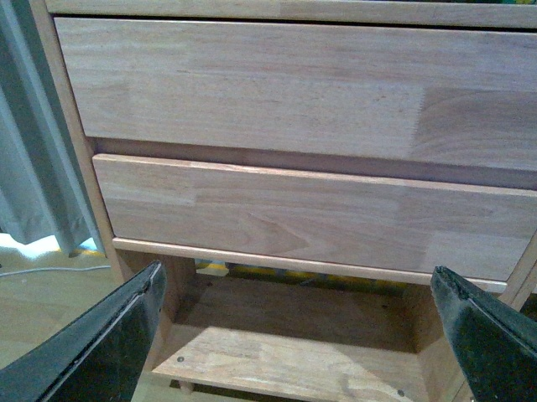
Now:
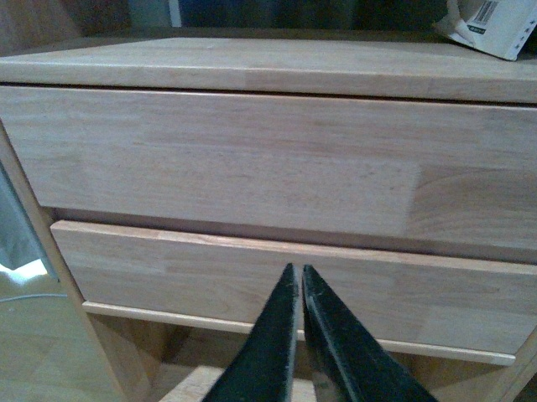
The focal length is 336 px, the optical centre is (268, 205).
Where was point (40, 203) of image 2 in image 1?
[86, 133]
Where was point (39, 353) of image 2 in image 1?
[52, 319]
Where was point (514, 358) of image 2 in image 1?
[506, 285]
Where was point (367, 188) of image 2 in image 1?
[379, 111]
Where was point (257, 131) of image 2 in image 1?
[287, 57]
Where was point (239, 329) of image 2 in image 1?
[256, 262]
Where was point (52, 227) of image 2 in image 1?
[94, 157]
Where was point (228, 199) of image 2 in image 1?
[257, 125]
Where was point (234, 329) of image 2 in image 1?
[252, 262]
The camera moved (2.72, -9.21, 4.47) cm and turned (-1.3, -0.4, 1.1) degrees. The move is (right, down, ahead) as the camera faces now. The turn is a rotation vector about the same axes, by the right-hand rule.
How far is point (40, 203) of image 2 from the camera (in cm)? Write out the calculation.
In image 1: (86, 133)
Lens distortion: small
With the camera's turn undone = (86, 133) rotated by (1.3, 0.4, -1.1) degrees = (87, 129)
Shift in y = 129 − 203 = -74 px
Pixels from centre = 129 − 205 = -76 px
Depth = (focal length × move down − pixels from centre × move ahead) / shift = (336 × (-9.21) − (-76) × 4.47) / (-74) = (-3094.56 − (-339.72)) / (-74) = -2754.84 / (-74) = 37.2 cm
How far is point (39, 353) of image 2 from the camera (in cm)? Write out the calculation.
In image 1: (52, 319)
Lens distortion: small
With the camera's turn undone = (52, 319) rotated by (1.3, 0.4, -1.1) degrees = (59, 314)
Shift in y = 314 − 353 = -39 px
Pixels from centre = 314 − 205 = 109 px
Depth = (focal length × move down − pixels from centre × move ahead) / shift = (336 × (-9.21) − 109 × 4.47) / (-39) = (-3094.56 − 487.23) / (-39) = -3581.79 / (-39) = 91.8 cm
